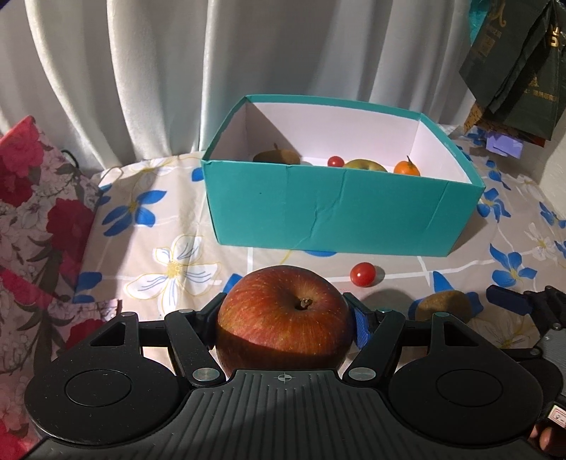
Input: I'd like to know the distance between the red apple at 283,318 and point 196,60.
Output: About 0.406 m, straight-line.
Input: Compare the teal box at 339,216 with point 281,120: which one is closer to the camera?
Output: Pretty sure it's the teal box at 339,216.
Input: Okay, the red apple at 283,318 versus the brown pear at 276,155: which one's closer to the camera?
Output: Looks like the red apple.
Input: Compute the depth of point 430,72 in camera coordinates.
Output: The camera is 0.440 m from point 430,72.
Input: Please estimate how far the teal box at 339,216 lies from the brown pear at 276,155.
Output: roughly 0.162 m
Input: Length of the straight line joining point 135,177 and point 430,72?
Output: Straight line: 0.636 m.
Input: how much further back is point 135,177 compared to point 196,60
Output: About 0.060 m further away.
